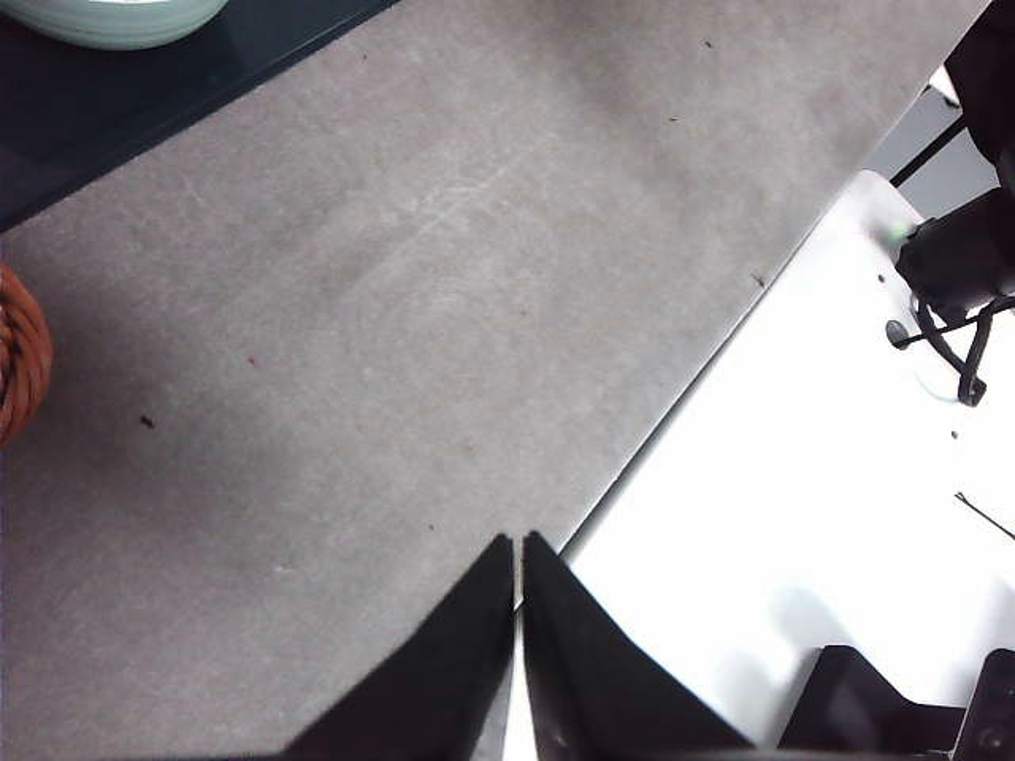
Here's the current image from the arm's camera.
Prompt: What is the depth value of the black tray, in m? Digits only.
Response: 0.28

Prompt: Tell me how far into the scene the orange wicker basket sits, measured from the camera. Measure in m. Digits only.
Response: 0.20

